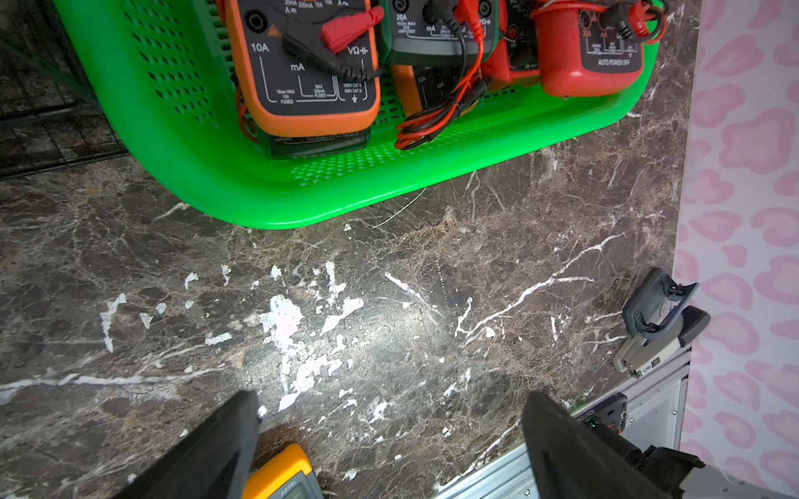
Q: The bright green perforated plastic basket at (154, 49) and the orange multimeter at (301, 101), which one is more close to the robot fingers?
A: the orange multimeter
Q: Gripper-to-yellow multimeter at (284, 479) alignment offset, please. Answer in cm.
A: left: 9.0 centimeters and down: 18.1 centimeters
Q: How far forward along the approach axis does the yellow multimeter at (284, 479) sit relative to the gripper's fingertips? Answer in cm.
A: 6.6 centimeters
